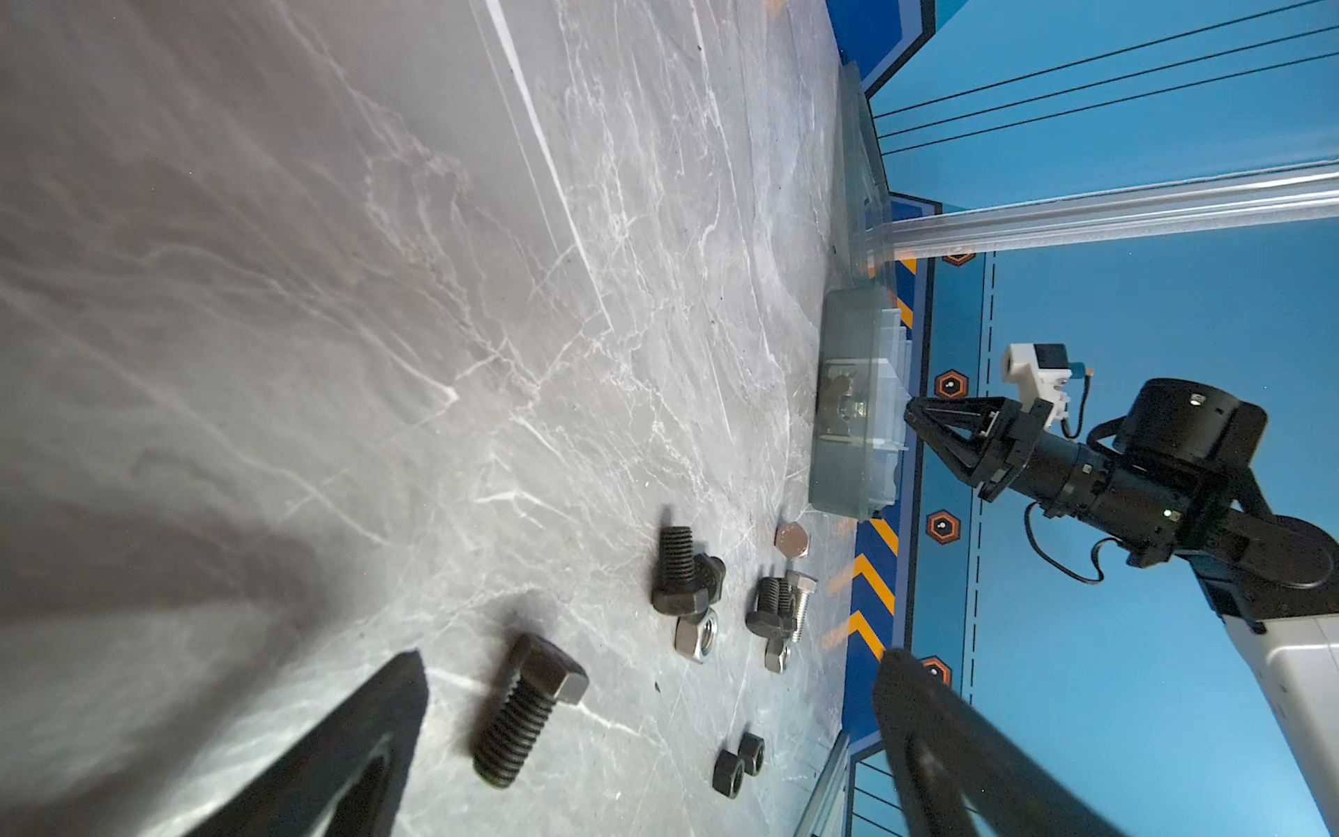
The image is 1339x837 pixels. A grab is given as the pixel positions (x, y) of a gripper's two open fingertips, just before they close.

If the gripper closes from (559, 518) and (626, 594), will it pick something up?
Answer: No

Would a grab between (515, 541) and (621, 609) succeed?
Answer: No

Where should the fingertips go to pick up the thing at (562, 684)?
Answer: [[455, 661], [560, 713]]

